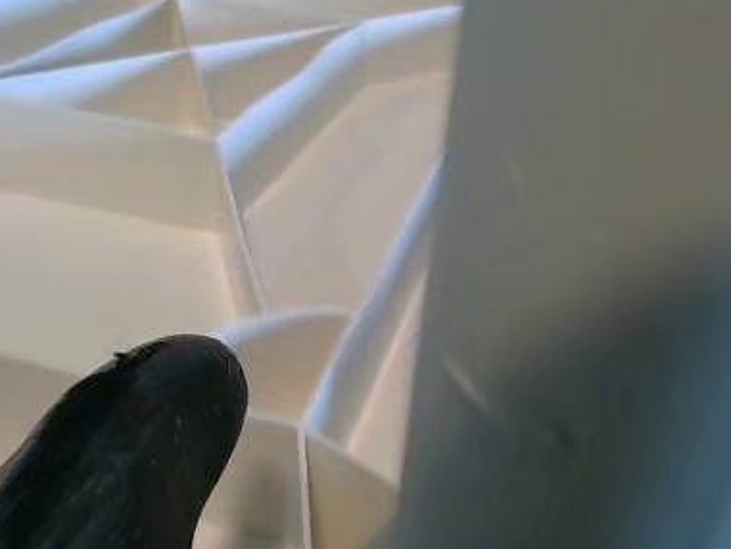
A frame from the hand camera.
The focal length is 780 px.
Less than 60 centimetres between the lens and the spot at (x=365, y=23)? Answer: Yes
What distance is the spot at (x=39, y=68) from the camera at? Measure in cm. Roughly is fine. Answer: 25 centimetres
Am I right that the spot at (x=649, y=66) is closer to the camera than the spot at (x=137, y=358), or not? Answer: Yes
Which sits closer to the camera, the spot at (x=620, y=68) or the spot at (x=150, y=83), in this frame? Answer: The spot at (x=620, y=68)
how far is the spot at (x=106, y=530) from the spot at (x=649, y=66) in real life
Measure in cm. Roughly is fine. Answer: 6 centimetres
